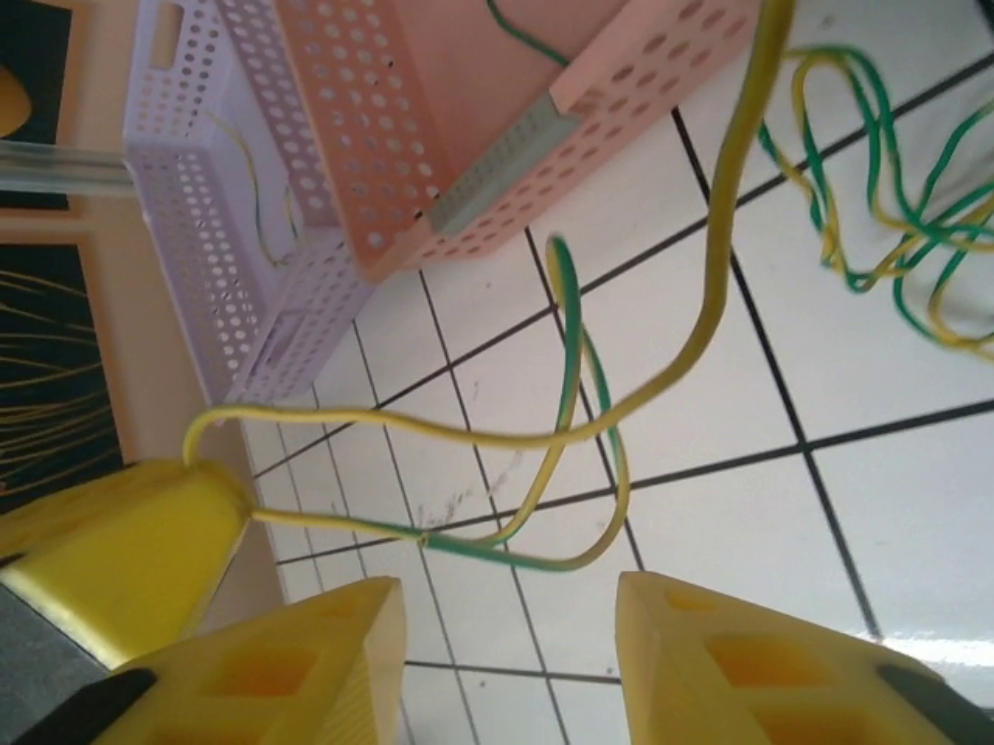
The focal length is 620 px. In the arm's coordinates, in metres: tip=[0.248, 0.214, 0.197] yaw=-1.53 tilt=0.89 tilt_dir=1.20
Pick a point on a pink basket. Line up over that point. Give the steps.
Pink basket: pixel (454, 132)
Going straight down, the gripper lands at: (905, 418)
Offset right in the picture ~ -0.235 m
Offset up in the picture ~ 0.139 m
Picture right, in the arm's axes = (cos(yaw), sin(yaw)) = (cos(-1.53), sin(-1.53)) = (0.041, -0.999)
Picture up, in the arm's axes = (-sin(yaw), cos(yaw)) = (0.999, 0.041)
Move = offset right * picture right + offset up * picture up = -0.235 * (0.041, -0.999) + 0.139 * (0.999, 0.041) = (0.129, 0.240) m
New position = tip + move = (0.248, 0.214) + (0.129, 0.240) = (0.377, 0.454) m
Distance to move = sqrt(0.129**2 + 0.240**2) = 0.272 m
Lined up before the move (within 0.02 m)? 0.272 >= 0.02, so no
